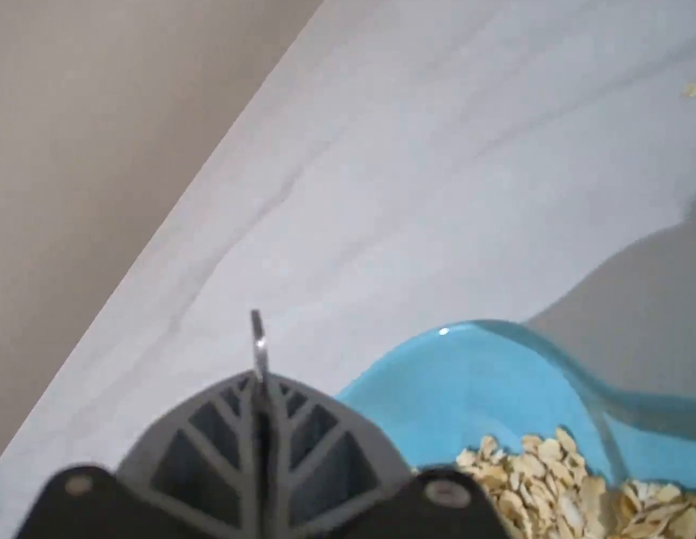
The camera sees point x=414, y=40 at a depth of 44.5 centimeters.
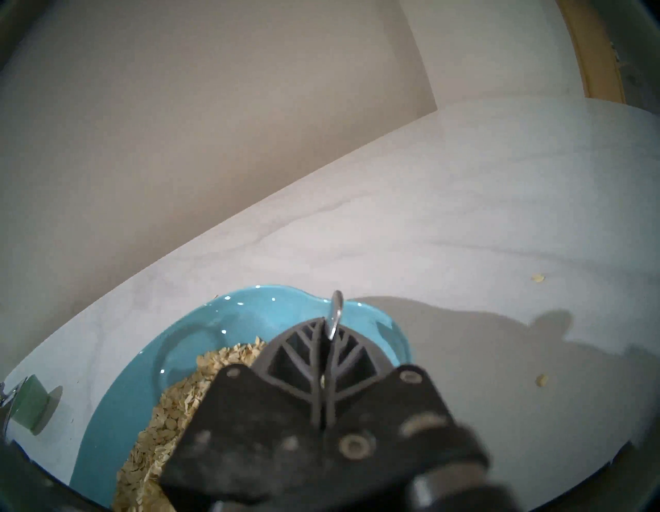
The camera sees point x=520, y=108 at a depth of 47.8 centimeters.
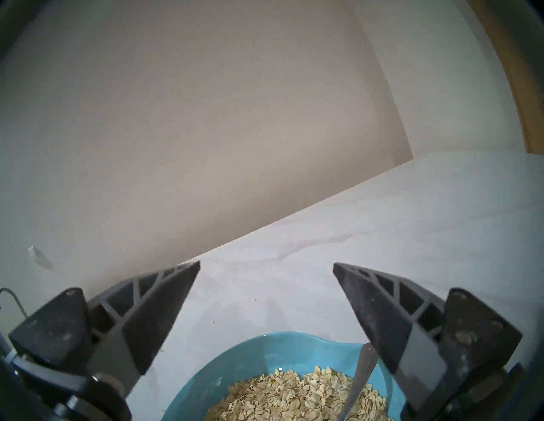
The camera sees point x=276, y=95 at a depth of 85.5 centimeters.
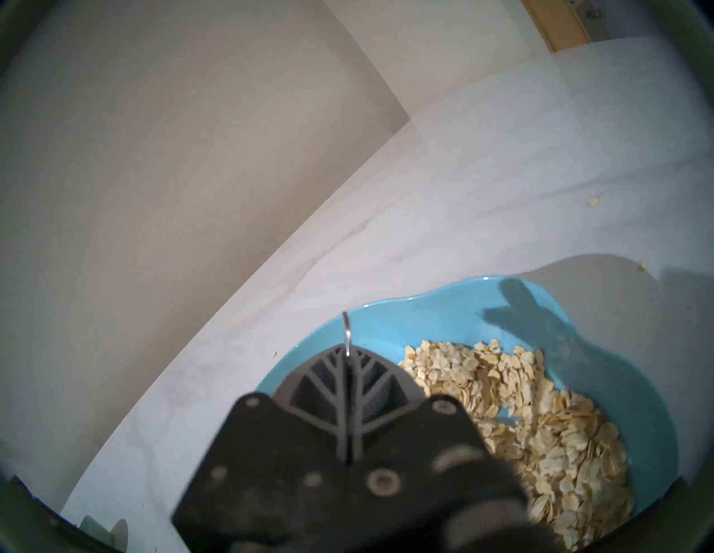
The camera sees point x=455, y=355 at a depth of 14.7 centimeters.
